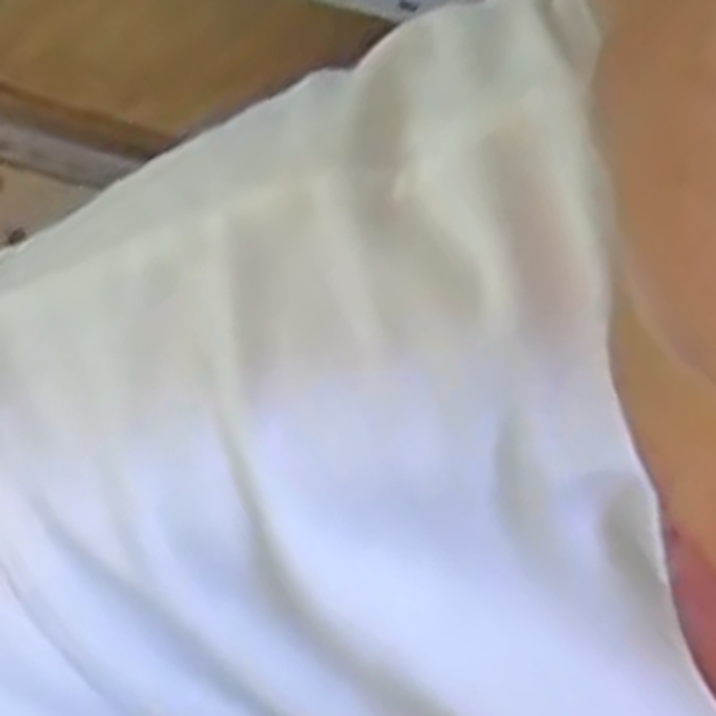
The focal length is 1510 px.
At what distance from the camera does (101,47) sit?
1001 millimetres

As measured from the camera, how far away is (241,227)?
229 millimetres

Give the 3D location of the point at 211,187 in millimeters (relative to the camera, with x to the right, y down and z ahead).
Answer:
(-23, -27, 239)

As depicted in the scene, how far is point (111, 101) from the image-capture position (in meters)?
0.988

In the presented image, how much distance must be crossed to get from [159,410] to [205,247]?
26mm

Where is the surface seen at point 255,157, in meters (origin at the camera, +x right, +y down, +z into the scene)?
(-0.016, -0.032, 0.239)

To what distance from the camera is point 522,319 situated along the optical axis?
215mm

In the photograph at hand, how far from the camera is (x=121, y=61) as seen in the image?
998mm

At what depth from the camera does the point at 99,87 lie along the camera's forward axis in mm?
989

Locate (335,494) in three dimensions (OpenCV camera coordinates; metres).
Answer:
(-0.003, 0.020, 0.229)

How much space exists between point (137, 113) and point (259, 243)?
0.789m

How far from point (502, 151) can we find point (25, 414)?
85 mm

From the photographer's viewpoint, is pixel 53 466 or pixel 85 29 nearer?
pixel 53 466

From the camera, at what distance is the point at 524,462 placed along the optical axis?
0.224 metres

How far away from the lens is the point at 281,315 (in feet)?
0.729

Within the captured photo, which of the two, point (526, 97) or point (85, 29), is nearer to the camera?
point (526, 97)

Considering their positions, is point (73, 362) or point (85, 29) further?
point (85, 29)

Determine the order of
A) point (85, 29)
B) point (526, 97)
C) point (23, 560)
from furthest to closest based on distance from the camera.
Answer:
point (85, 29) → point (23, 560) → point (526, 97)

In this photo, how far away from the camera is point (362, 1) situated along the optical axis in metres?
0.785

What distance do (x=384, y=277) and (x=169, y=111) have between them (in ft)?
2.632

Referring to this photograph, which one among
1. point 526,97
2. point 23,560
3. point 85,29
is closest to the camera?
point 526,97

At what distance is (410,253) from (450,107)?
0.090 ft

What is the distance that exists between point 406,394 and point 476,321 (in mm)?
15
